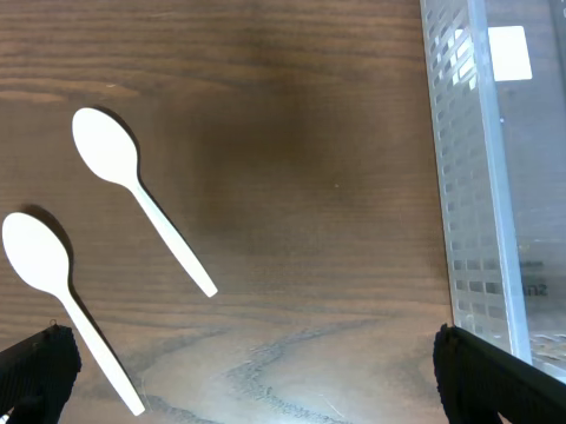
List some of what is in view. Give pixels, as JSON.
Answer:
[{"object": "clear container", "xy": [484, 177]}]

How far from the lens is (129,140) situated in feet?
0.930

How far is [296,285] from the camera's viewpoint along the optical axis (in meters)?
0.281

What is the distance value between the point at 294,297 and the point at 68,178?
0.194 metres

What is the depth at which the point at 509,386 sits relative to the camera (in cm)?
7.1

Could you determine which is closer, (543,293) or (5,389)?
(5,389)

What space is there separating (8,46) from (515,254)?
390 mm

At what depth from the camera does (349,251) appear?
0.939ft

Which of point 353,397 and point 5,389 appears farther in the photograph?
point 353,397

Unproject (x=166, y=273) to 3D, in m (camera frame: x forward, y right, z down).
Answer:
(0.276, -0.086, 0.046)

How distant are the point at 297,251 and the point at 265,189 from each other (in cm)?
5.2

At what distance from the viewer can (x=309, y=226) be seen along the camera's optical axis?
28.7 cm

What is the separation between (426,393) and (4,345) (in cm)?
30.5

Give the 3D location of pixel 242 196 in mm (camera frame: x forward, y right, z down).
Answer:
(288, -31, -12)

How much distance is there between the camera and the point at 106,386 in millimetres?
262

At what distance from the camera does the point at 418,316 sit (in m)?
0.282

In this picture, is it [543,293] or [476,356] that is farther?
[543,293]

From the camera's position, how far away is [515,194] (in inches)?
11.71
